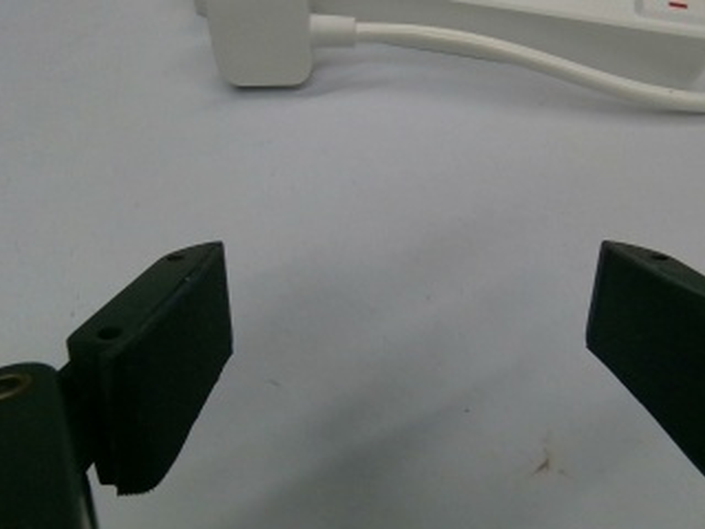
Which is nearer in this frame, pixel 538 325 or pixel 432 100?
pixel 538 325

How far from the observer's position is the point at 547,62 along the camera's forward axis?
172 mm

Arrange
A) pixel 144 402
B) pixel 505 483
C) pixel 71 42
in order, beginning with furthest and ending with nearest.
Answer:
pixel 71 42 > pixel 505 483 > pixel 144 402

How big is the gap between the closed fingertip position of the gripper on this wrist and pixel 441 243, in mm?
48

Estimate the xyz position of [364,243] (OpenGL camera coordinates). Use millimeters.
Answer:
(4, 7, -158)

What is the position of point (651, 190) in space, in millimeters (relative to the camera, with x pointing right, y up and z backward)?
(106, 26, -164)

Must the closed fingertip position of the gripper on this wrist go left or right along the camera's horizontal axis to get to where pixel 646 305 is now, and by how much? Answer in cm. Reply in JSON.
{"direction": "right", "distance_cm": 3.7}

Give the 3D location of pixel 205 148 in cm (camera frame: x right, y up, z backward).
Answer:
(-5.4, 4.3, -18.0)

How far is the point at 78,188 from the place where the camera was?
17.3 centimetres

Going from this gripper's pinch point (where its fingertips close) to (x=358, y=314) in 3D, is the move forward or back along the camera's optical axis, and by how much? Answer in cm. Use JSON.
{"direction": "forward", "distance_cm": 3.4}

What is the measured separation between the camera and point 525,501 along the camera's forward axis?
12.1 cm

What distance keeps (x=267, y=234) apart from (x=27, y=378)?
97mm

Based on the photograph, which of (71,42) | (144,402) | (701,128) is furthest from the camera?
(71,42)

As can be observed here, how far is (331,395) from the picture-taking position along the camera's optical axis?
136 millimetres

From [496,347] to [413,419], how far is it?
0.108 feet

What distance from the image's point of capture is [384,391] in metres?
0.14

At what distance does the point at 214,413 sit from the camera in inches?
5.32

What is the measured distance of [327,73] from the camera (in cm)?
19.6

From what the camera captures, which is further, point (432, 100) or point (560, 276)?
point (432, 100)

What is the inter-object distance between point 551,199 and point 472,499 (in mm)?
101

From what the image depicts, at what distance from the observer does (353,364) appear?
0.14 m

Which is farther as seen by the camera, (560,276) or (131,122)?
(131,122)

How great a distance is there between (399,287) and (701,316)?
87mm

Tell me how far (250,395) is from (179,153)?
0.10 m

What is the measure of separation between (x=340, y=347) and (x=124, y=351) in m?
0.08

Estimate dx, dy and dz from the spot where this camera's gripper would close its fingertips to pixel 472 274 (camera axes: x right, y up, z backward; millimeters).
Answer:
(23, 4, -39)

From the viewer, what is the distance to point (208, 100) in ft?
0.63
